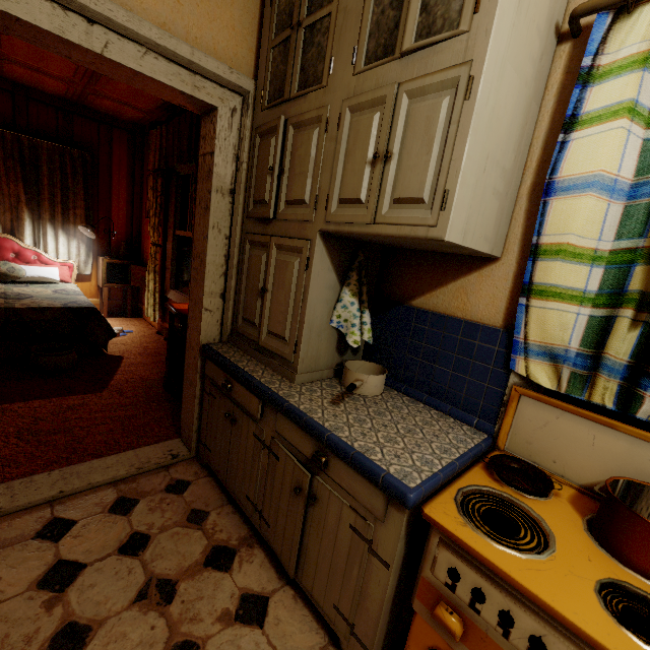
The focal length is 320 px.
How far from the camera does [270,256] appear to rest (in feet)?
5.55

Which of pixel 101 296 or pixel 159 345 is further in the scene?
pixel 101 296

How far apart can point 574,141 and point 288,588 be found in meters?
2.08

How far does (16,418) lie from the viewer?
229cm

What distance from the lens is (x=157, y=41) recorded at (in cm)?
146

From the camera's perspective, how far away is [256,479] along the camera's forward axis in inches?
63.0

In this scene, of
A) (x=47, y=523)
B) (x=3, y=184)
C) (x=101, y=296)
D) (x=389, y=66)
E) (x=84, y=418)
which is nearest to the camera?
(x=389, y=66)

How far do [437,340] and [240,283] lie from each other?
1167 millimetres

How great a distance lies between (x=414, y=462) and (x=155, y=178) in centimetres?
445

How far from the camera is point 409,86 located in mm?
1101

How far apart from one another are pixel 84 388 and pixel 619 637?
3.47 m

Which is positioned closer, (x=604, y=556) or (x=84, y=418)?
(x=604, y=556)

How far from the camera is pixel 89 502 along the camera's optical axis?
1.71 m

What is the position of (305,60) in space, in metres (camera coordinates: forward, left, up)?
(1.49, 0.09, 1.21)

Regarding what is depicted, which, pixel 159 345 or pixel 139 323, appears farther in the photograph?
pixel 139 323

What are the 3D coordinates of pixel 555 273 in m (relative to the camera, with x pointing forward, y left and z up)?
(1.16, -0.82, 0.18)

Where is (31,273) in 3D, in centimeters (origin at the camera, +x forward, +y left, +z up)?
(417, 376, 66)

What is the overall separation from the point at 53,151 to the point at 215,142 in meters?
4.18

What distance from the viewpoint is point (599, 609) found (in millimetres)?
722

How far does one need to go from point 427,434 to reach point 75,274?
17.9 feet

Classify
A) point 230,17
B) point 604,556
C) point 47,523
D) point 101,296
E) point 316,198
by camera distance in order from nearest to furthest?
point 604,556 < point 316,198 < point 47,523 < point 230,17 < point 101,296

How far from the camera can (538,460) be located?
49.1 inches

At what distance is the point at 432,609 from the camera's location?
0.95m
